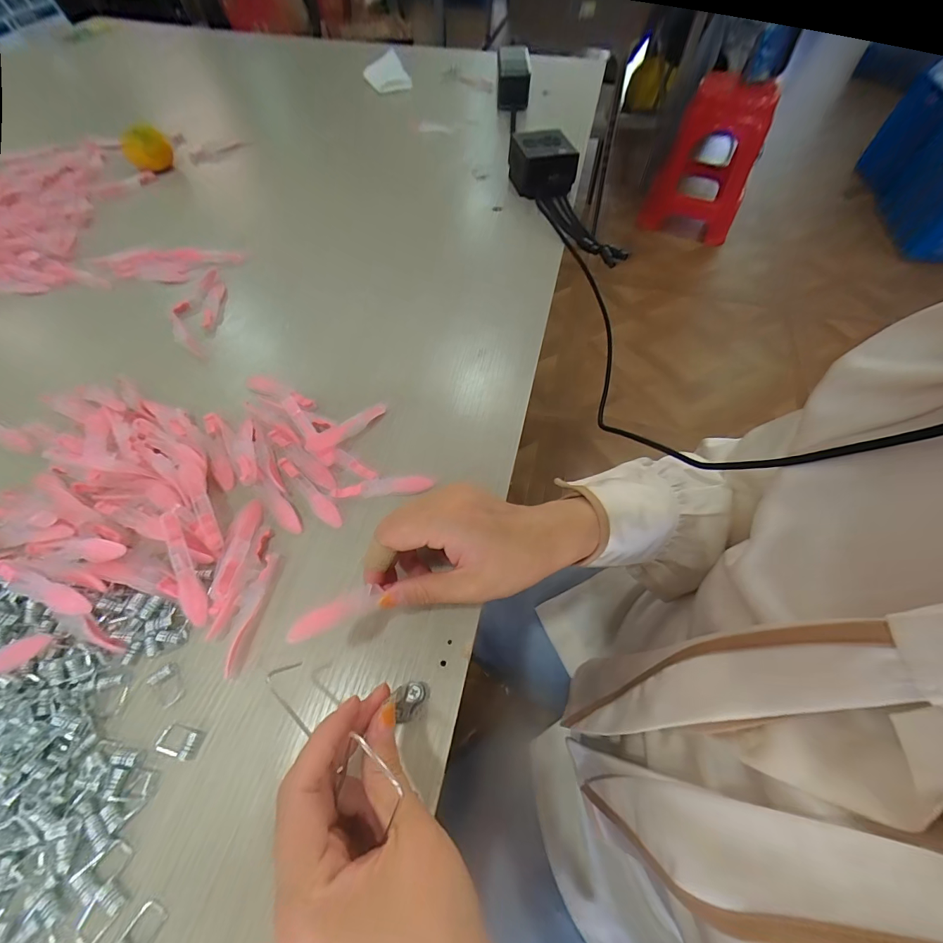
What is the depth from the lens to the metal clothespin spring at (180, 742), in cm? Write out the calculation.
Opposite edges: (160, 736), (200, 749)
Real span across the view ≈ 2.4 cm
Span in pixels = sqrt((200 - 160)^2 + (749 - 736)^2) = 42 px
Focal length ≈ 400 px
Depth = focal length * real span / span in pixels = 400 * 2.4 / 42 = 22.9 cm
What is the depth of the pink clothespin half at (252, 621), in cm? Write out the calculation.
Opposite edges: (274, 553), (225, 676)
Real span across the view ≈ 8.8 cm
Span in pixels = sqrt((274 - 225)^2 + (676 - 553)^2) = 132 px
Depth = focal length * real span / span in pixels = 400 * 8.8 / 132 = 26.7 cm
